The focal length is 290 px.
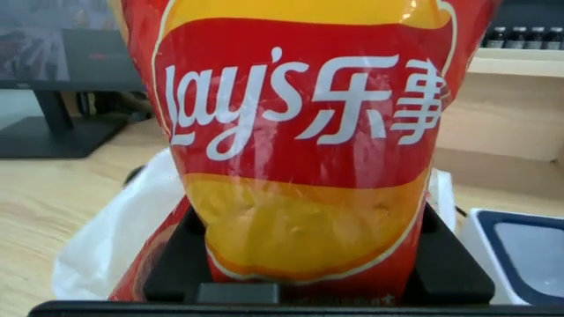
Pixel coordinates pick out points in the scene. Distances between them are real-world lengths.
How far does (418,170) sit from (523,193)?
48.0cm

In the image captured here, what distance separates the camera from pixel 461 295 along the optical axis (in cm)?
6.5

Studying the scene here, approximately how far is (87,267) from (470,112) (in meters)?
0.574

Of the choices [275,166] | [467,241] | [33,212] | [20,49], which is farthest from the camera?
[20,49]

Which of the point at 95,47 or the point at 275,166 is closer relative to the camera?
the point at 275,166

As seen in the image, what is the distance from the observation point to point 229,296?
62 mm

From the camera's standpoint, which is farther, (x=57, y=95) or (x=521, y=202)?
(x=57, y=95)

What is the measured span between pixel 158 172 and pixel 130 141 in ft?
1.295

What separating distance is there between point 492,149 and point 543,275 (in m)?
0.372

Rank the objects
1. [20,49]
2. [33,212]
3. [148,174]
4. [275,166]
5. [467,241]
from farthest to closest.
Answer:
[20,49], [33,212], [467,241], [148,174], [275,166]

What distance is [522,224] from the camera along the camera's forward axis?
25.8cm

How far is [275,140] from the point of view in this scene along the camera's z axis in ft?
0.192

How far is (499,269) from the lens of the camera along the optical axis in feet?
0.729

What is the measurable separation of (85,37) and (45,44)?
68 mm

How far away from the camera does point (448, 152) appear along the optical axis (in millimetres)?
527

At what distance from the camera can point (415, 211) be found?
6.7 cm

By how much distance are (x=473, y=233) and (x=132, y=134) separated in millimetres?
589

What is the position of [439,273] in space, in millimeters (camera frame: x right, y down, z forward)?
(38, 27, 70)

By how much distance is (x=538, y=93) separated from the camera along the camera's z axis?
1.507 feet

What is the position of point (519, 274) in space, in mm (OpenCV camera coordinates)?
(179, 85, 218)

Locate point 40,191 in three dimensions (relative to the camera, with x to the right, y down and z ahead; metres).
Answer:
(-0.352, 0.045, 0.422)

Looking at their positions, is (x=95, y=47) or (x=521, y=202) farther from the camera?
(x=95, y=47)

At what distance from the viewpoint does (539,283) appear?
211 mm
